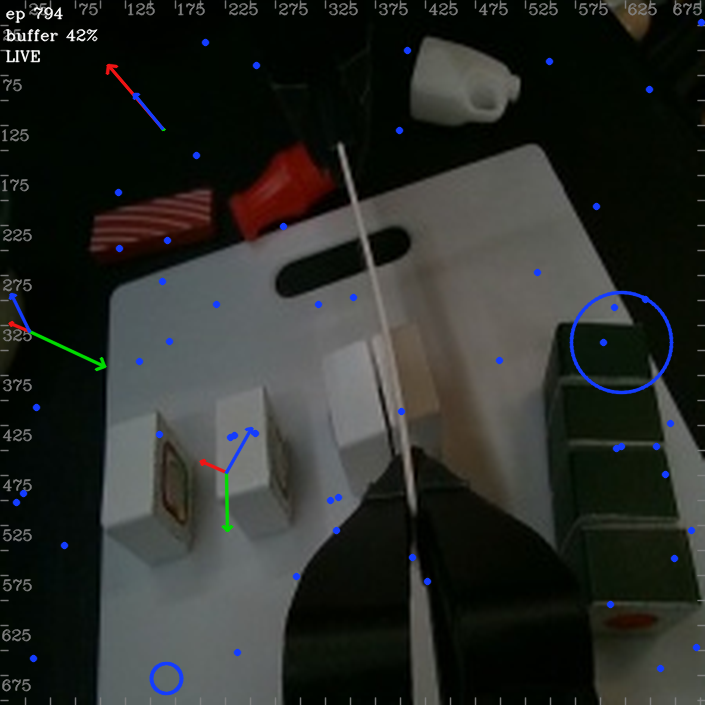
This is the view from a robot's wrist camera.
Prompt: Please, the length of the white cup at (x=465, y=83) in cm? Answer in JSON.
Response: {"answer_cm": 6.8}

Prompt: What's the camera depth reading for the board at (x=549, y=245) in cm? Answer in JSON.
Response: {"answer_cm": 27.2}

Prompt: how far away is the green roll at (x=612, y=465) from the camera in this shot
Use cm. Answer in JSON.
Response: {"answer_cm": 18.0}

